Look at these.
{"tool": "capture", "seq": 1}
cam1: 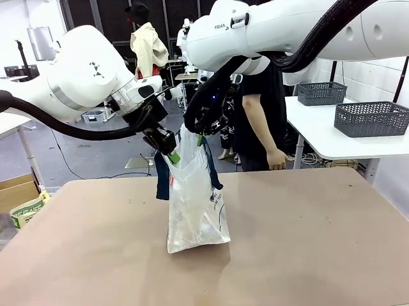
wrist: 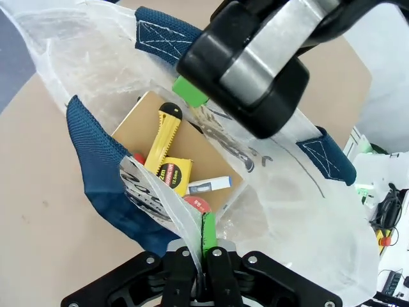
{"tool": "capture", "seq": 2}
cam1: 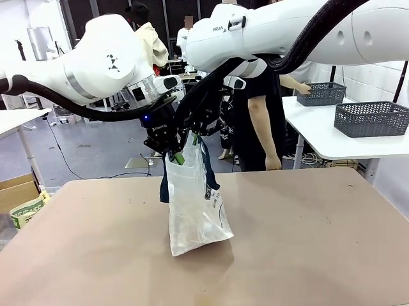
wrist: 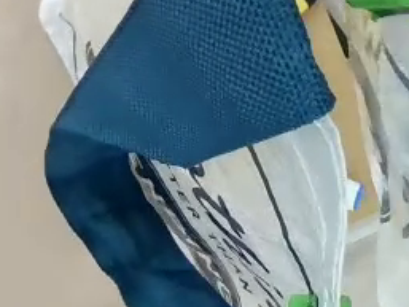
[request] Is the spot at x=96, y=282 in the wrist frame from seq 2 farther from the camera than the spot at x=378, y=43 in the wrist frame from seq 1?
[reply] no
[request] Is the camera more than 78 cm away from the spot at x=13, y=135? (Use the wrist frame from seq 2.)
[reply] no
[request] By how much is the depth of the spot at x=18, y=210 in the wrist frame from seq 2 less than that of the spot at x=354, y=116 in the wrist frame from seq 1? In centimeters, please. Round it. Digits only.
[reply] 19
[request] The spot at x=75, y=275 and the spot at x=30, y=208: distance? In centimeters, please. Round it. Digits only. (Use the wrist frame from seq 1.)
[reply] 14
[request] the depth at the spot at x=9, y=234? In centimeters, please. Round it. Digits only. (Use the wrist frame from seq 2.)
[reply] 37
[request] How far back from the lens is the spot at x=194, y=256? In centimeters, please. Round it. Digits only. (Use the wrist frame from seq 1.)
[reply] 11
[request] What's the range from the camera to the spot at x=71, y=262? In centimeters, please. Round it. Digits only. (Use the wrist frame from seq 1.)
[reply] 33
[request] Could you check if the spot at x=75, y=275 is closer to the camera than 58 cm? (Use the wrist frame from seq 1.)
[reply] yes
